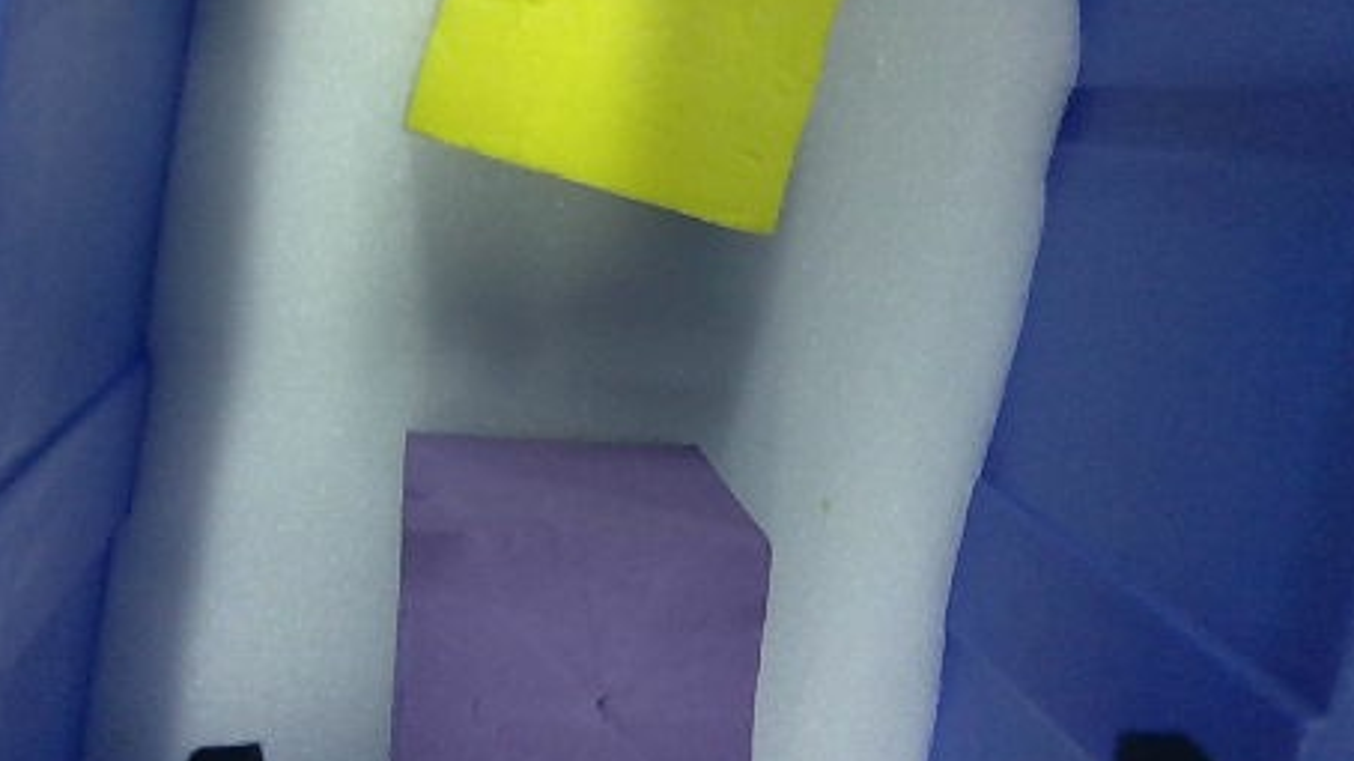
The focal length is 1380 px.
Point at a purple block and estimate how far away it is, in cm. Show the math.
Position in the image: (586, 580)
Edge pixels: (398, 662), (756, 679)
Apparent size = sqrt((756 - 398)**2 + (679 - 662)**2) = 358 px
Physical size ~ 5.6 cm
Distance = focal length * physical size / apparent size = 1380 * 5.6 / 358 = 21.6 cm
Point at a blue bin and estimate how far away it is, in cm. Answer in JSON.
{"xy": [1274, 282], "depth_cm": 20.5}
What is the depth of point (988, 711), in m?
0.264
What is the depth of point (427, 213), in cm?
26.0
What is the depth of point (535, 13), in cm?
20.2
